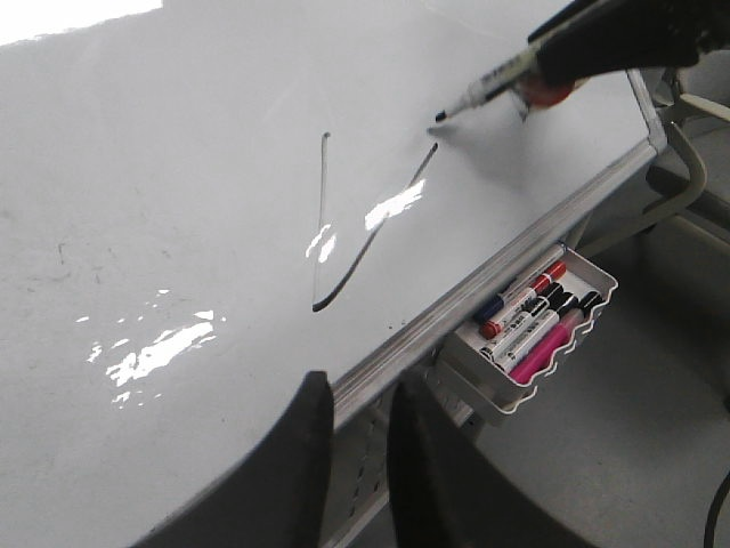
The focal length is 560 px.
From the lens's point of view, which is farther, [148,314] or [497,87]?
[497,87]

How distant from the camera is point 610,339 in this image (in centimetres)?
153.3

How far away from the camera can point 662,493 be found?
126.4 centimetres

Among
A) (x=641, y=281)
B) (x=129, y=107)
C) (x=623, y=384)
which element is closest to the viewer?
(x=129, y=107)

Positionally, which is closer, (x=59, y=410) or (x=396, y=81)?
(x=59, y=410)

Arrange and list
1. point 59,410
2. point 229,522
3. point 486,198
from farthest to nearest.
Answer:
1. point 486,198
2. point 59,410
3. point 229,522

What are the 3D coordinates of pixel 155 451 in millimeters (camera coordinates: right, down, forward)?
(-81, 77, 219)

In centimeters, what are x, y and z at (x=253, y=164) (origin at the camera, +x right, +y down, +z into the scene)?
(-5.2, -4.0, 25.9)

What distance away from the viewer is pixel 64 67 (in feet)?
0.709

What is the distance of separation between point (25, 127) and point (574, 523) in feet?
4.200

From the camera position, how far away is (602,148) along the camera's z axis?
1.503 ft

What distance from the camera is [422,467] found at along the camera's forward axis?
0.263 feet

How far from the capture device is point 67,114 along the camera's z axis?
215 mm

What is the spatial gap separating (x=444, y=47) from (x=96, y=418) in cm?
27.1

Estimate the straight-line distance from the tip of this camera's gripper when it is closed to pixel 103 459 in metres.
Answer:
0.139

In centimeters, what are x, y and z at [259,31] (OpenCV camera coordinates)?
(-5.0, -10.4, 26.8)

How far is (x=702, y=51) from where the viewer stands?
0.896ft

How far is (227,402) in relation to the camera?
23.8 cm

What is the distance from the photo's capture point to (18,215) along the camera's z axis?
7.94 inches

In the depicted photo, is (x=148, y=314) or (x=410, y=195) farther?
(x=410, y=195)

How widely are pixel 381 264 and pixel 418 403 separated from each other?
20.3cm

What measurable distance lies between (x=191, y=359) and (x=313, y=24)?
0.571 ft

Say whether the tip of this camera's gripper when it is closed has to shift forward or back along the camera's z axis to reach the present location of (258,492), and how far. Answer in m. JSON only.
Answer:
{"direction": "back", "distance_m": 0.046}

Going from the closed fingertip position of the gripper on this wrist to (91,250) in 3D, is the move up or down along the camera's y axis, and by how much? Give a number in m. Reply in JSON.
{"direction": "up", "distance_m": 0.033}

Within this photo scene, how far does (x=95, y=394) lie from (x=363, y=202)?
0.501ft

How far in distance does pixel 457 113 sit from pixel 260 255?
162mm

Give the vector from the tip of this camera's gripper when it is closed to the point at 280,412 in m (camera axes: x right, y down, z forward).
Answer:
(-0.038, 0.039, 0.135)
